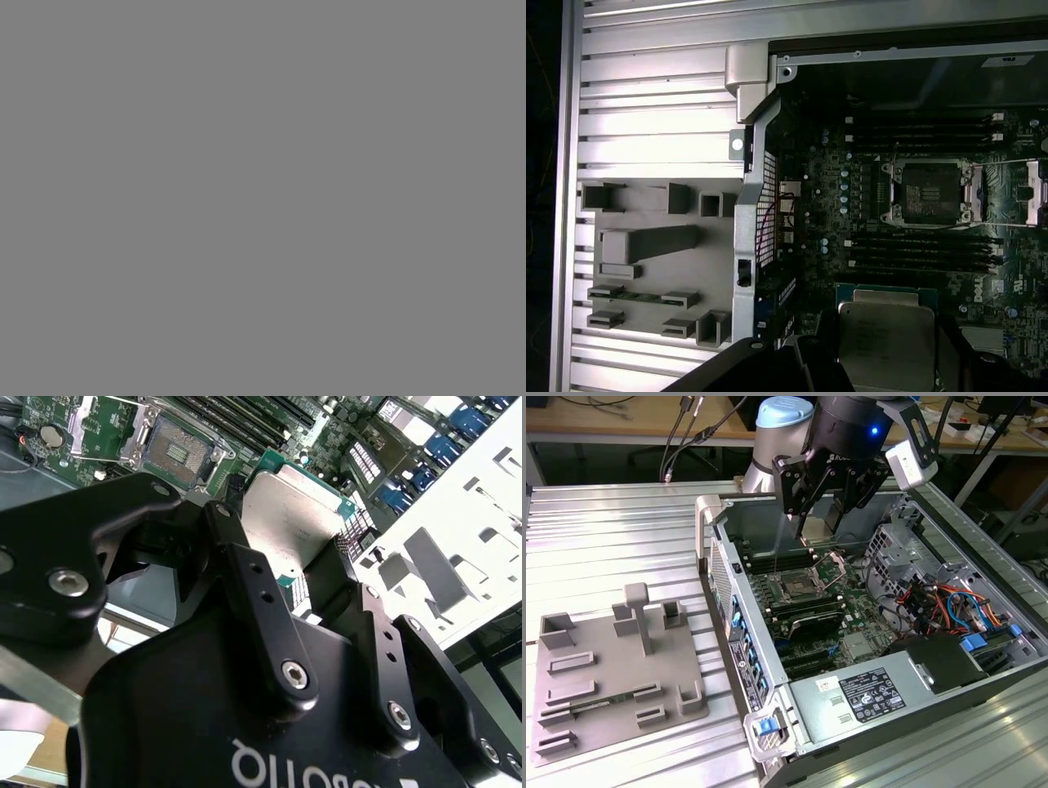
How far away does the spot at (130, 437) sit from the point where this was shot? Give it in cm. 31.2
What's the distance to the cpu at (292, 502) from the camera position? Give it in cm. 14.6
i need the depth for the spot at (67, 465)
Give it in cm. 34.1
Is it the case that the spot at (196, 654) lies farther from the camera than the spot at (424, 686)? No
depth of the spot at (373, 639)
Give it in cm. 9.7
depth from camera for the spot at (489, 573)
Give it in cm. 44.4
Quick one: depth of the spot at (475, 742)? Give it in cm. 8.9
